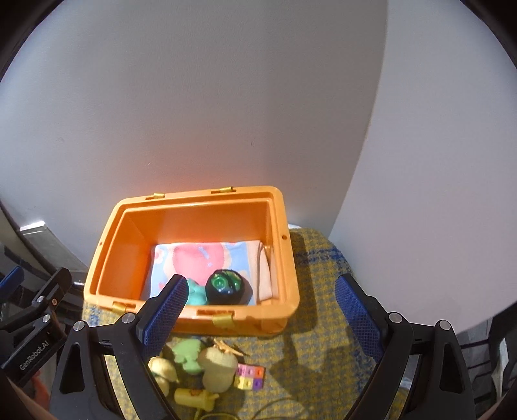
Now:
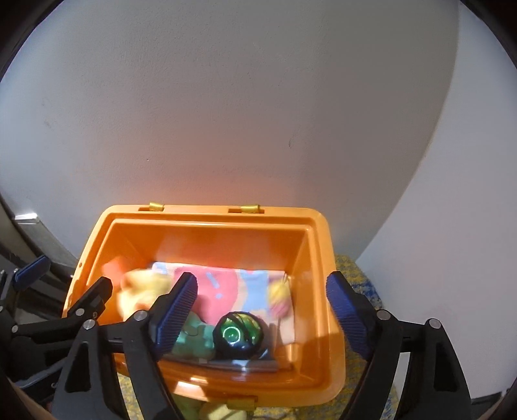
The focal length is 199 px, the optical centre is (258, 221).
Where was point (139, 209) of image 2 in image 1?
[145, 199]
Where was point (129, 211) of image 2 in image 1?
[137, 201]
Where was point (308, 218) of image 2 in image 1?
[267, 192]
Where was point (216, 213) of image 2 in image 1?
[202, 195]
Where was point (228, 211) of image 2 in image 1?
[210, 192]
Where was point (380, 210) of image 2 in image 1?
[339, 189]
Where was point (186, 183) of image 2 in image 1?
[180, 178]
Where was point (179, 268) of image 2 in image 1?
[177, 247]
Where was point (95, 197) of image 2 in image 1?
[104, 196]
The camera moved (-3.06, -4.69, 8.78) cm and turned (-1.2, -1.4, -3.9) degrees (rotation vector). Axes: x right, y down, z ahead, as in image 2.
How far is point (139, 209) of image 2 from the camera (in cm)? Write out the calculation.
Same point in image 1: (145, 199)
Lens distortion: too large to triangulate
Estimated depth ≈ 23.7 cm
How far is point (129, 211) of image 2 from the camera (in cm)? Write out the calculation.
Same point in image 1: (137, 201)
Lens distortion: too large to triangulate
Estimated depth ≈ 23.3 cm
